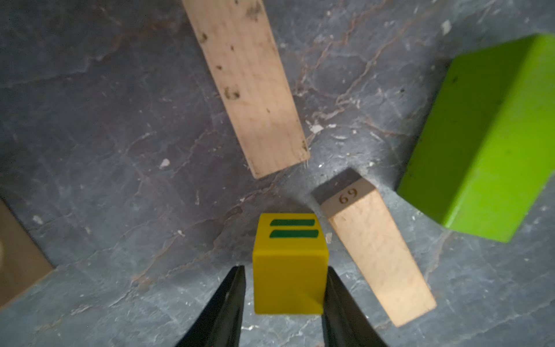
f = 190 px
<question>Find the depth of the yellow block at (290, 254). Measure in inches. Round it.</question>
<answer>Estimated at 3 inches.</answer>
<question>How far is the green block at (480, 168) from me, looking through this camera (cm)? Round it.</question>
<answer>6 centimetres.</answer>
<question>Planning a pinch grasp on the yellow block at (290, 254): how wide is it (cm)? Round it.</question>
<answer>I'd estimate 3 centimetres.</answer>
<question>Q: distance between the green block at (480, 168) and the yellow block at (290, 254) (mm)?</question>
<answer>About 70 millimetres, straight-line.</answer>
